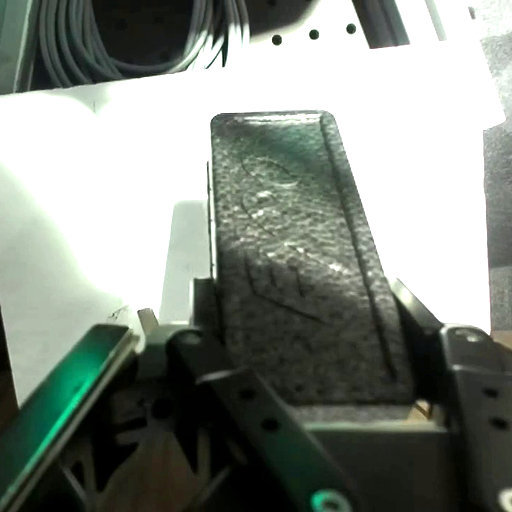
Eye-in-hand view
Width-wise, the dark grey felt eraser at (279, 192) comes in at 0.049 metres.
